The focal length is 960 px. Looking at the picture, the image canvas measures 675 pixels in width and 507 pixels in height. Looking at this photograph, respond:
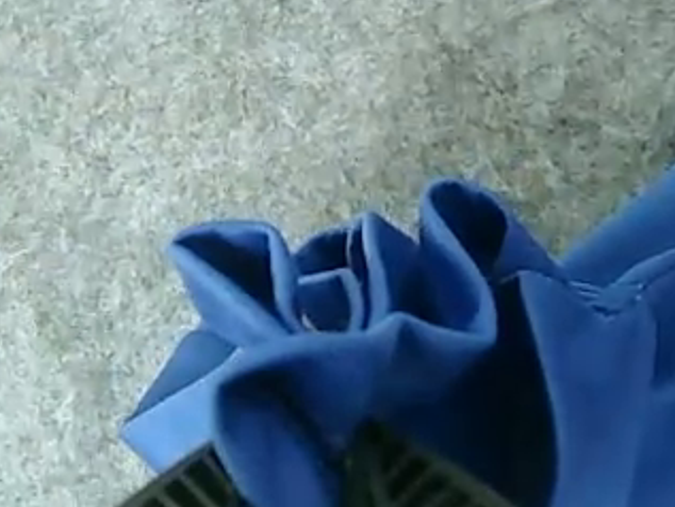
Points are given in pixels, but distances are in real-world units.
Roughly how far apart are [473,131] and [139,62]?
0.335 feet

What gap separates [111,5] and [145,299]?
0.292ft

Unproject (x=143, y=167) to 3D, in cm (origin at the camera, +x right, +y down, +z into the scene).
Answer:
(-5.6, -2.5, 28.1)

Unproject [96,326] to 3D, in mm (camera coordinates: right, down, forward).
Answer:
(-69, 21, 278)

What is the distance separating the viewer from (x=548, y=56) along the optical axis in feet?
0.82

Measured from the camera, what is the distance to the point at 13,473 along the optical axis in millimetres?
280

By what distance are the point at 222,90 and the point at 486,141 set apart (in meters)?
0.08

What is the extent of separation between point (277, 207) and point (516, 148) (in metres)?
0.07

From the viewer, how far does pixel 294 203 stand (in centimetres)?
26.6

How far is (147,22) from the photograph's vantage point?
0.941 feet

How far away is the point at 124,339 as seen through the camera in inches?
10.83

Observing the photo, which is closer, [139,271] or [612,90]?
[612,90]

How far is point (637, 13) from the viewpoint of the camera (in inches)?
9.66

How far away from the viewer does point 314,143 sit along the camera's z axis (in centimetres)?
26.7

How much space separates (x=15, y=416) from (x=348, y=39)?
5.68 inches

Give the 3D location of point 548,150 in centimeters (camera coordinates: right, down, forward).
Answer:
(5.5, -2.7, 24.8)

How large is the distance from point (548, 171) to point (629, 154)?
20mm

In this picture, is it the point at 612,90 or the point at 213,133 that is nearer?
the point at 612,90

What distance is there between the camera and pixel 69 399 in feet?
0.91

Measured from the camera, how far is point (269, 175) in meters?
0.27
